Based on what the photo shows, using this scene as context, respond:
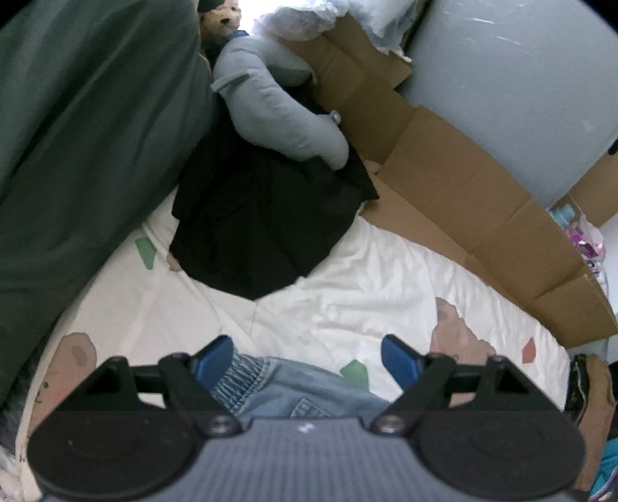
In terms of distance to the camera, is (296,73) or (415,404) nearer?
(415,404)

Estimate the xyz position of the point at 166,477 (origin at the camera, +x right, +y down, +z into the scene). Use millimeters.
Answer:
(-27, 39, 38)

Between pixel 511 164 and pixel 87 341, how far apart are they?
31.96 inches

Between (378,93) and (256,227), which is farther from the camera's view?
(378,93)

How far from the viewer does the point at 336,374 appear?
0.367 metres

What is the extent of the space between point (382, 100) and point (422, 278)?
36.0cm

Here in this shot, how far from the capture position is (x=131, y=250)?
1.216ft

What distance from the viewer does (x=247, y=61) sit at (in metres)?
0.310

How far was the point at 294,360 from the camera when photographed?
37.8 centimetres

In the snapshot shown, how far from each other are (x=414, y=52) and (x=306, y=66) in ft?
0.706

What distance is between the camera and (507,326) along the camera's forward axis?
515mm

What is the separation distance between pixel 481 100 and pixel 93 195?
649 mm

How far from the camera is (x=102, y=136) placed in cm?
23.1

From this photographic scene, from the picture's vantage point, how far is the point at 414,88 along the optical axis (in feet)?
1.497

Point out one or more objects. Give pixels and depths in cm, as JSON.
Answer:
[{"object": "grey plush toy", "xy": [278, 112], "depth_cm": 33.5}, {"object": "black garment", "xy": [267, 231], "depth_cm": 38.7}, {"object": "dark green cover", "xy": [85, 135], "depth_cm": 20.8}]

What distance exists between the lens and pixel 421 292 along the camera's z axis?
1.572ft

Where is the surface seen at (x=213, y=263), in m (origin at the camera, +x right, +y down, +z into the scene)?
(-0.134, -0.010, 0.385)

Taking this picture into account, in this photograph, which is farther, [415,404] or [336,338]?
[336,338]
